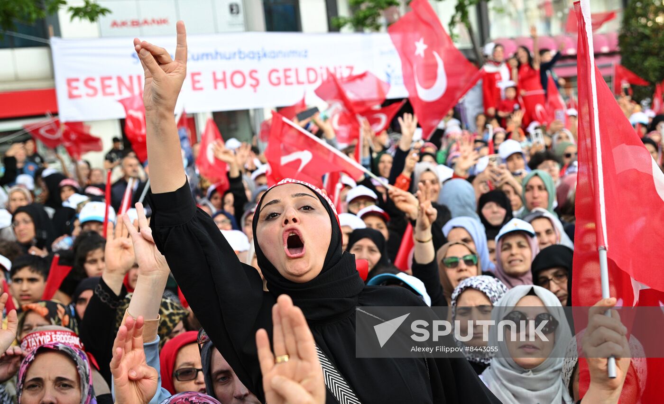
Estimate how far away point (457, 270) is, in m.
4.324
